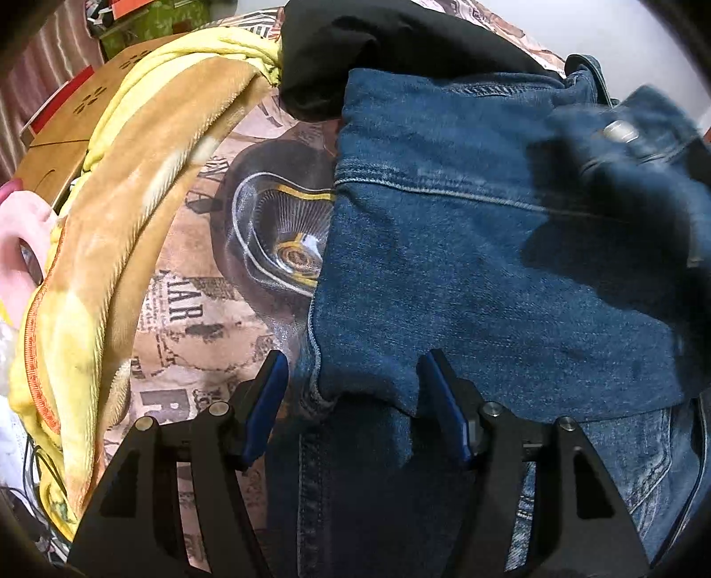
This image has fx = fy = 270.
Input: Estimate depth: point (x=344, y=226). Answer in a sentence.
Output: From the lens, point (x=344, y=226) is about 13.0 centimetres away.
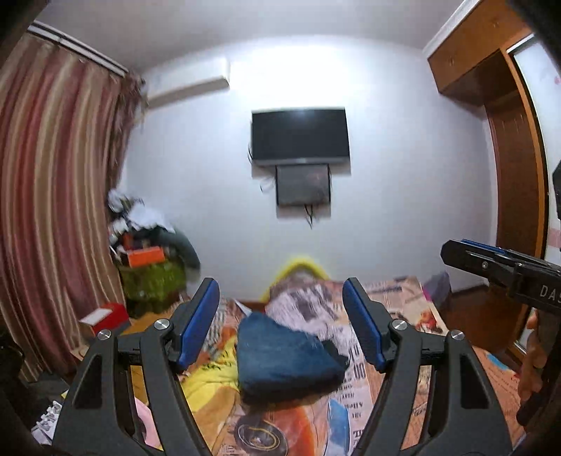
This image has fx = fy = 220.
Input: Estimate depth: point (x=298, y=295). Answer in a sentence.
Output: From the lens, point (x=298, y=295) is about 85.9 centimetres away.
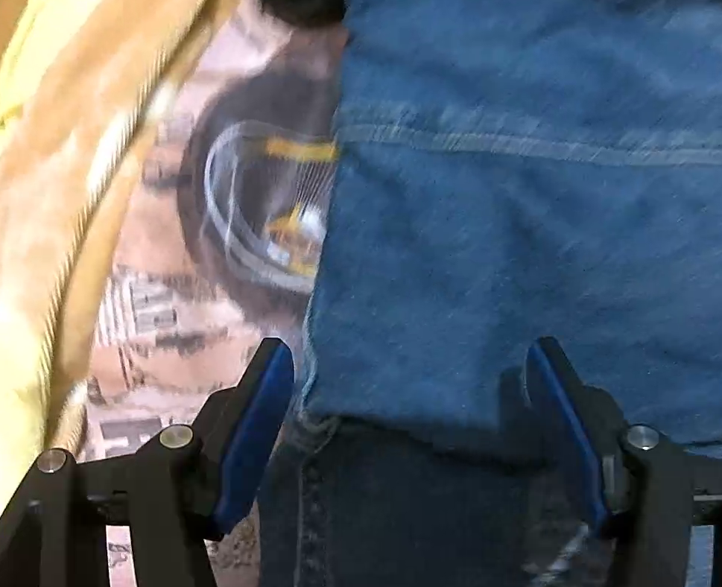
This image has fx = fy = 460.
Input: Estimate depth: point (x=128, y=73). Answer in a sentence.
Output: From the lens, point (x=128, y=73) is about 16.3 centimetres away.
